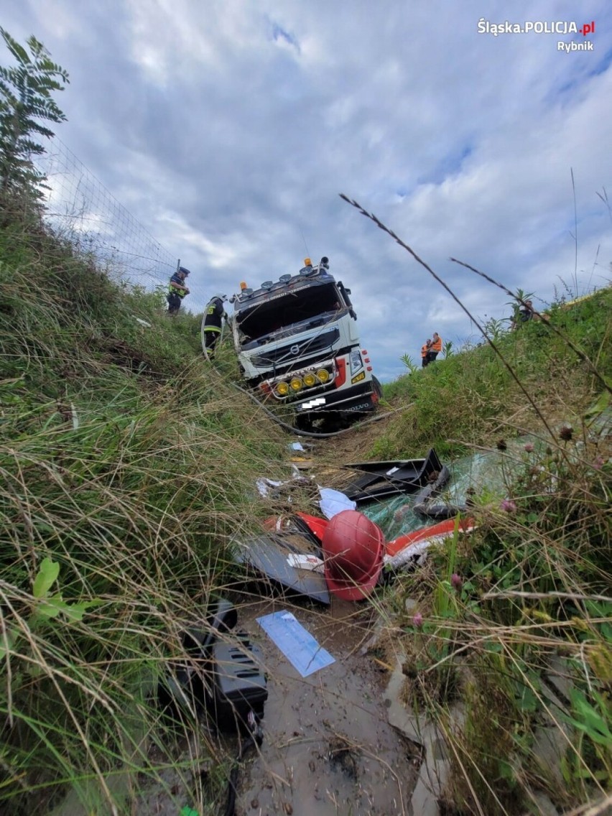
Question: how wide the red helmet is? (in metres) Digits only.
Answer: 0.20

Question: What's the distance to the red helmet from the camera position? (in metres) Digits only.
Answer: 1.40

Question: Find the distance between the scattered paper at (295, 642) and the red helmet at (353, 555). (in metres) Digits only.
Answer: 0.32

